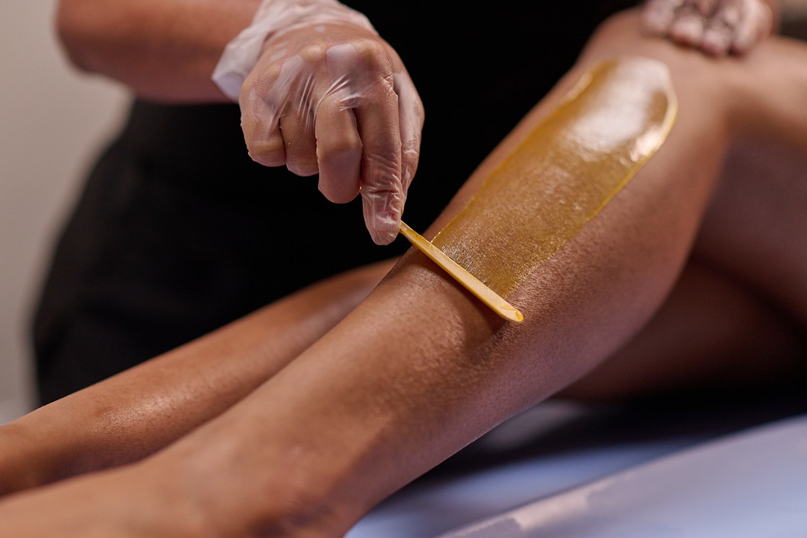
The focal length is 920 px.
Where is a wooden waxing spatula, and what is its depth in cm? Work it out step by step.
Location: (463, 276)
Edge pixels: (400, 226), (520, 322)
Size in pixels = √((520 − 400)² + (322 − 226)²) = 154 px
Physical size ≈ 9.5 cm
Depth = focal length × physical size / size in pixels = 920 × 9.5 / 154 = 56.8 cm
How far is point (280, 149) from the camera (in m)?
0.589
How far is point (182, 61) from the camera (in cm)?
74.6
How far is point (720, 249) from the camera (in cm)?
73.1
